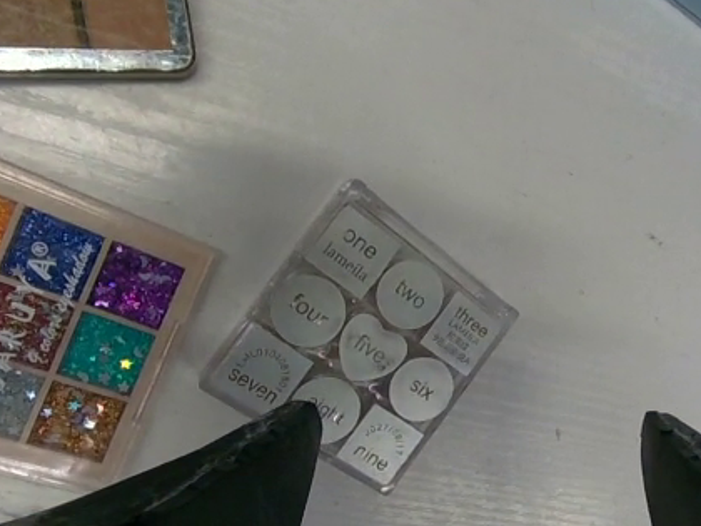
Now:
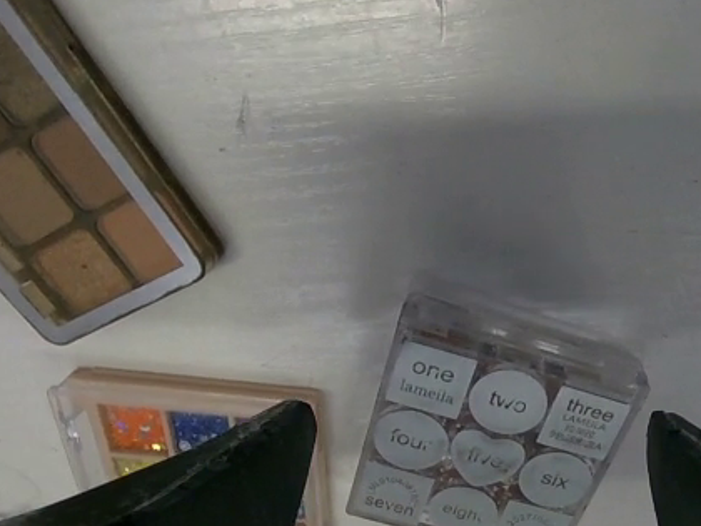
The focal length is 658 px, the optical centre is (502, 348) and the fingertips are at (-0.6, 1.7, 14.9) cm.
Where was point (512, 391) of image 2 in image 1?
[418, 283]
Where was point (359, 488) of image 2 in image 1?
[231, 357]
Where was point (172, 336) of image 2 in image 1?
[77, 129]
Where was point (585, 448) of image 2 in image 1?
[456, 359]
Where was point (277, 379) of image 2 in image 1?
[173, 224]
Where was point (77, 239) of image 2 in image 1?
out of view
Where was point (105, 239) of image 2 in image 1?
out of view
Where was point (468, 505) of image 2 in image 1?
[333, 401]
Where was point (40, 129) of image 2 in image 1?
out of view
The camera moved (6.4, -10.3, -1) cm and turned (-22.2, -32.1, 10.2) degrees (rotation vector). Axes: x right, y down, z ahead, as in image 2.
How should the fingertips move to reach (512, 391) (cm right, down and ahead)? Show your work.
In image 1: (418, 283)
Lens distortion: small
With the camera's turn undone = (418, 283) rotated by (22.2, 32.1, -10.2) degrees = (783, -44)
Shift in y = -44 - 391 = -435 px
Pixels from centre = -44 - 348 = -392 px
Depth = (focal length · move down - pixels from centre · move ahead) / shift = (658 · (-10.3) - (-392) · (-1)) / (-435) = (-6777.4 - 392) / (-435) = -7169.4 / (-435) = 16.5 cm
Right of the camera = (x - centre x) · depth / focal length = (512 - 502) · 16.5 / 658 = 0.3 cm
Down from the camera = (y - centre y) · depth / focal length = (391 - 348) · 16.5 / 658 = 1.1 cm
From the fingertips = (right, down, depth) - fingertips = (0.3, 1.1, 16.5) - (-0.6, 1.7, 14.9) = (0.9, -0.6, 1.6) cm
Between the fingers? maybe
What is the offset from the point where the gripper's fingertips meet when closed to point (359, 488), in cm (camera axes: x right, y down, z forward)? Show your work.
In image 1: (231, 357)
Lens distortion: small
With the camera's turn undone = (231, 357) rotated by (22.2, 32.1, -10.2) degrees = (595, 108)
Shift in y = 108 - 488 = -380 px
Pixels from centre = 108 - 348 = -240 px
Depth = (focal length · move down - pixels from centre · move ahead) / shift = (658 · (-10.3) - (-240) · (-1)) / (-380) = (-6777.4 - 240) / (-380) = -7017.4 / (-380) = 18.5 cm
Right of the camera = (x - centre x) · depth / focal length = (359 - 502) · 18.5 / 658 = -4.0 cm
Down from the camera = (y - centre y) · depth / focal length = (488 - 348) · 18.5 / 658 = 3.9 cm
From the fingertips = (right, down, depth) - fingertips = (-4.0, 3.9, 18.5) - (-0.6, 1.7, 14.9) = (-3.4, 2.2, 3.6) cm
Between the fingers? no
